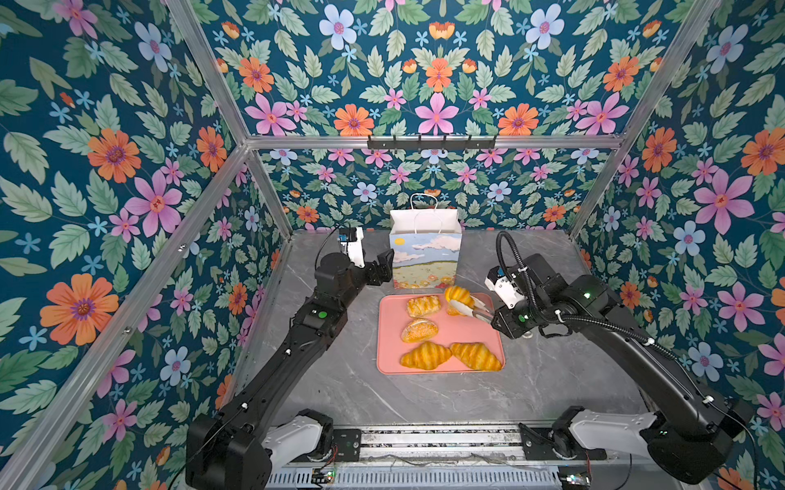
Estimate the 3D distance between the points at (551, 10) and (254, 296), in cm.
119.7
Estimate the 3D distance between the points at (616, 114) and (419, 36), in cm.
61.9
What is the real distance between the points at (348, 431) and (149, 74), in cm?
95.1
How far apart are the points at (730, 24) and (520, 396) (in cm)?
99.5
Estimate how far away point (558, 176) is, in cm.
106.4
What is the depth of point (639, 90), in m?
0.84
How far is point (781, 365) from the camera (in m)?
0.56
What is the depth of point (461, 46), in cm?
75.5
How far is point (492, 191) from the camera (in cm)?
111.8
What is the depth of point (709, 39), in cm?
69.3
